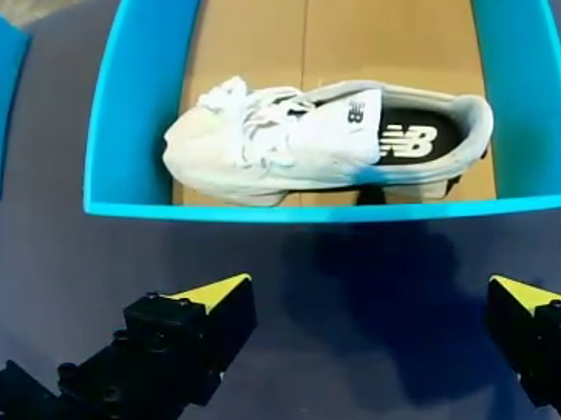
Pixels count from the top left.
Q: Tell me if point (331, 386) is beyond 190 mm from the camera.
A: yes
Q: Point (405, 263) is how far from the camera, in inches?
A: 12.3
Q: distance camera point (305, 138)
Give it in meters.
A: 0.223
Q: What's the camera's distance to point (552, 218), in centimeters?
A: 28.1
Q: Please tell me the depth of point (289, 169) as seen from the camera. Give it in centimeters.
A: 23.6
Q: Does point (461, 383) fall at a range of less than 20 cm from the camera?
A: no
